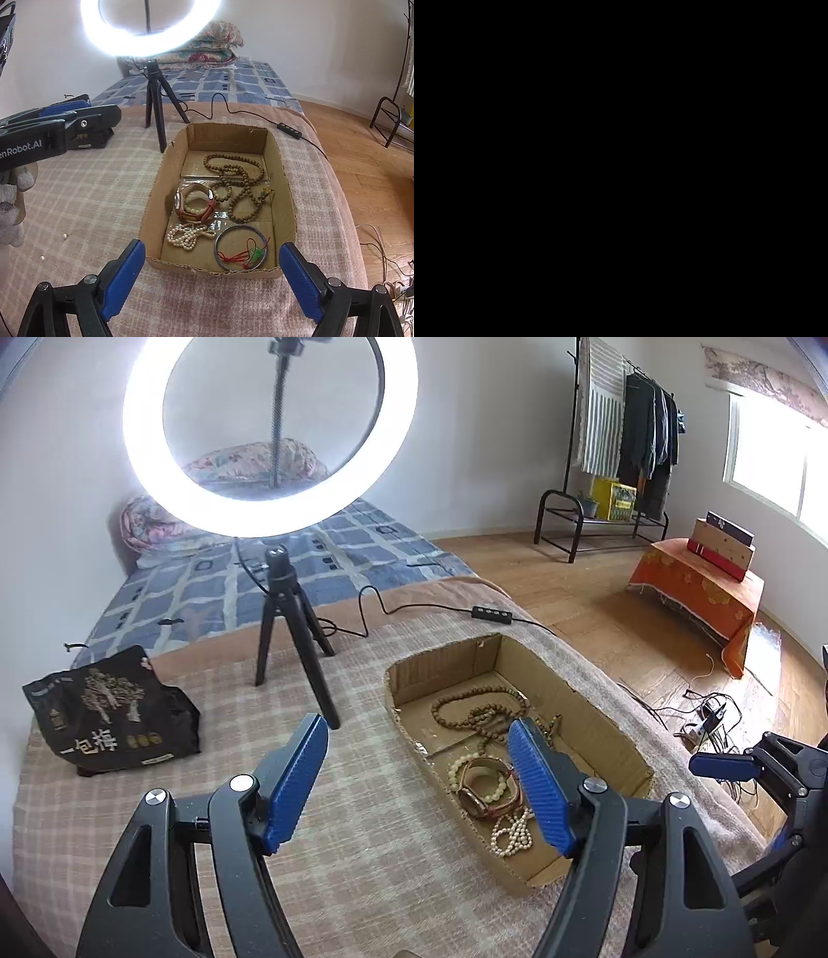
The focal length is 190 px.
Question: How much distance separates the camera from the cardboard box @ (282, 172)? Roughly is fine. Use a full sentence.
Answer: The range from the camera to the cardboard box @ (282, 172) is 26 centimetres.

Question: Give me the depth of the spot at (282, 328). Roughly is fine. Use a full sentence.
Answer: The distance between the lens and the spot at (282, 328) is 14 centimetres.

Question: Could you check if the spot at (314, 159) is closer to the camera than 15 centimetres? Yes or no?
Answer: no

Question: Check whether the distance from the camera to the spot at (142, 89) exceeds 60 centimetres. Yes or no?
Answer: yes

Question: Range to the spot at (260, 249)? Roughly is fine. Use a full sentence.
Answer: Relative to the camera, the spot at (260, 249) sits at a depth of 22 centimetres.

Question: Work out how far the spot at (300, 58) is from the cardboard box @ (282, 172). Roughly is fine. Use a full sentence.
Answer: distance from the spot at (300, 58) to the cardboard box @ (282, 172) is roughly 155 centimetres

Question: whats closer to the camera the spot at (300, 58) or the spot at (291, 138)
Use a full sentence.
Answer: For the spot at (300, 58) versus the spot at (291, 138), closer to the camera is the spot at (291, 138).

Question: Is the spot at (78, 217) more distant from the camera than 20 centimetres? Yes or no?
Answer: yes

